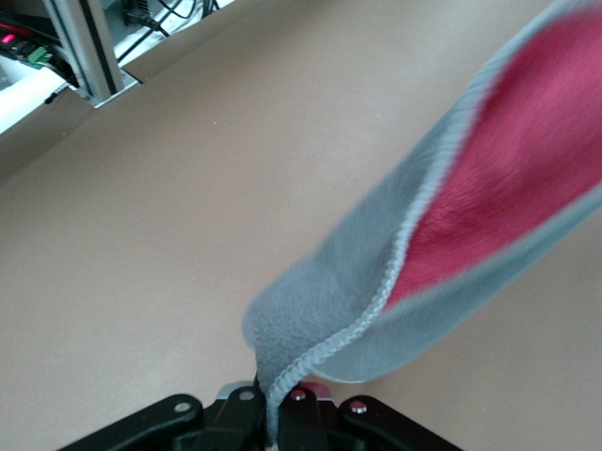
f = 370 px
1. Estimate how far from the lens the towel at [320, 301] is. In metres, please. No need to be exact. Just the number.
0.18
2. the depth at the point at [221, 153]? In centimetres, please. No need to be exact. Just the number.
49
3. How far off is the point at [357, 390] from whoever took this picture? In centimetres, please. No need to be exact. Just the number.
39
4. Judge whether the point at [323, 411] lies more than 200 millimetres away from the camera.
No.
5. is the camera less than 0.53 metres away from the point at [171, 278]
Yes.
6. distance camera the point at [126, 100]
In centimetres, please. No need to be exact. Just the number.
50
